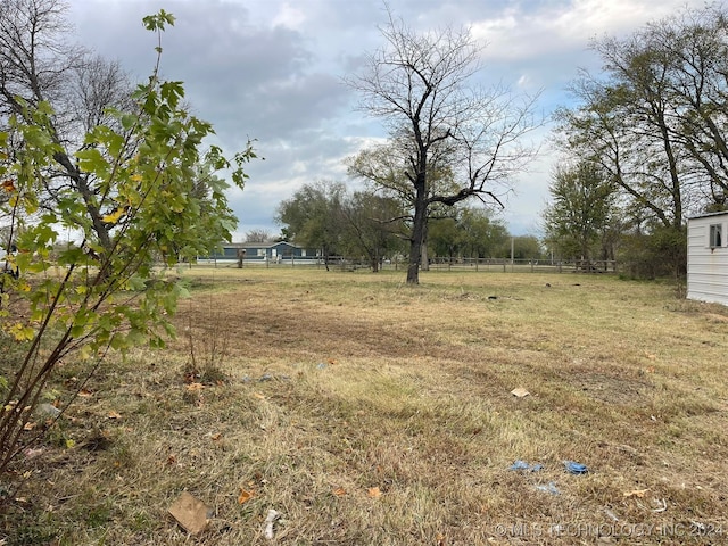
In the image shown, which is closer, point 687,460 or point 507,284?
point 687,460

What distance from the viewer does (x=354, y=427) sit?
3.22m

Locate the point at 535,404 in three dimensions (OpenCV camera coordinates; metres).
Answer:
(1.51, 1.16, 3.89)

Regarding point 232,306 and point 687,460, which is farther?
point 232,306

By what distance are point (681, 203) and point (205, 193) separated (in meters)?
23.7

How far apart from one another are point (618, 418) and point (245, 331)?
561 cm

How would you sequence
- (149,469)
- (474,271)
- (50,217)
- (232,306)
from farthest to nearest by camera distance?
(474,271), (232,306), (149,469), (50,217)

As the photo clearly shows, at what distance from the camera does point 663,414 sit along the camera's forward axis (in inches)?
146

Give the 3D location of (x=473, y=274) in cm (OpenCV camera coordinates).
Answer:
(783, 12, 3152)

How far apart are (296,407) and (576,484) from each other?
79.1 inches

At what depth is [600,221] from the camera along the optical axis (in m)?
31.2

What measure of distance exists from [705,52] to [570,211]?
14.8 m

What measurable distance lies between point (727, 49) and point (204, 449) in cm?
2263

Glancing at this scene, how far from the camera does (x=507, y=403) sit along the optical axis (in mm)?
3912

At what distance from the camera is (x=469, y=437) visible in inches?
124

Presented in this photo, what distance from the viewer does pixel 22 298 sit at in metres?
1.90

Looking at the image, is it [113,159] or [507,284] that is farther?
[507,284]

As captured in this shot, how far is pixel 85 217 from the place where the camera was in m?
1.67

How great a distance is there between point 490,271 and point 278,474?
3751 cm

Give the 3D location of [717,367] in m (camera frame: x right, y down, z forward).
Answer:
(4.21, 1.13, 5.26)

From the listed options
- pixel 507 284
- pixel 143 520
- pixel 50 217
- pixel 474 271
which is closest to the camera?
pixel 50 217

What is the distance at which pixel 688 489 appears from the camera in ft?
8.23

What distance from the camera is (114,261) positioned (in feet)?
5.89
